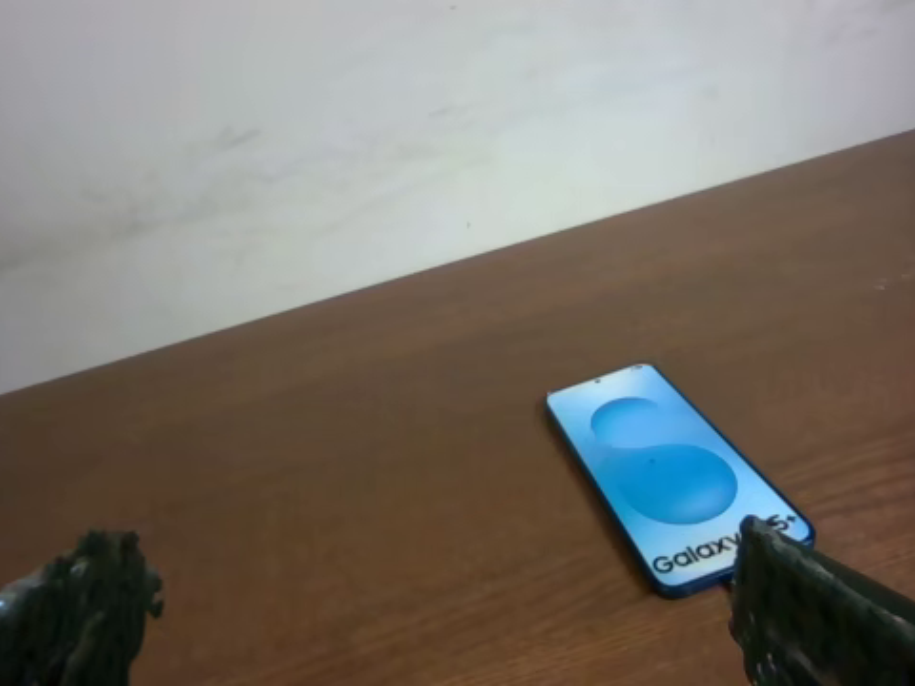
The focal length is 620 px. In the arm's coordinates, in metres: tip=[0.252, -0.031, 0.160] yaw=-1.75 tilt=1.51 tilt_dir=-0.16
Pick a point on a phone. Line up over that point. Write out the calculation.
Phone: at (679, 483)
Going straight down, the gripper lands: below the picture
Offset right in the picture ≈ 0.084 m
Offset up in the picture ≈ 0.170 m
Picture right, in the arm's axes = (cos(yaw), sin(yaw)) = (cos(-1.75), sin(-1.75)) = (-0.178, -0.984)
Picture up, in the arm's axes = (-sin(yaw), cos(yaw)) = (0.984, -0.178)
Move = offset right × picture right + offset up × picture up = 0.084 × (-0.178, -0.984) + 0.170 × (0.984, -0.178) = (0.152, -0.113) m
New position = tip + move = (0.252, -0.031) + (0.152, -0.113) = (0.404, -0.144) m
Distance to move = √(0.152² + (-0.113)²) = 0.189 m
Lined up to begin with (within 0.02 m)? 0.189 ≥ 0.02, so no
